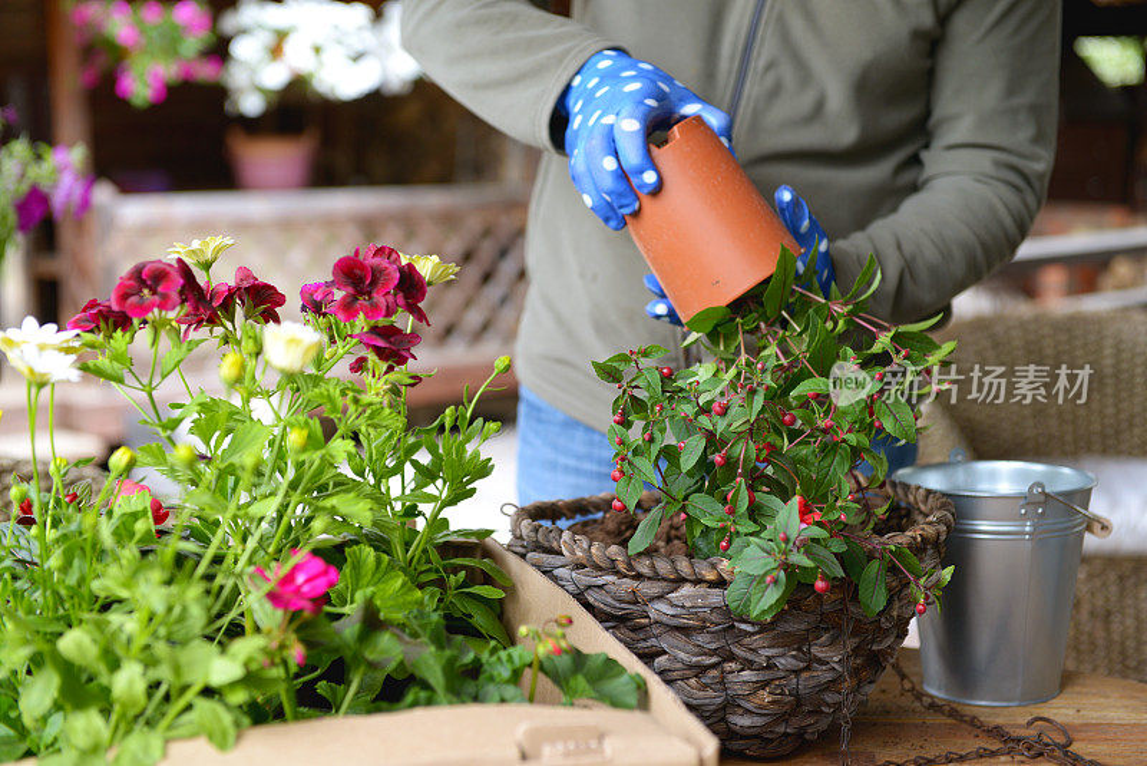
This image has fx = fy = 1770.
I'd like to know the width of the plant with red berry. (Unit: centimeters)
22.9 cm
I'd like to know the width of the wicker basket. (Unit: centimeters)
25.0 cm
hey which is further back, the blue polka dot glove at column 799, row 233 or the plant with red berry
the blue polka dot glove
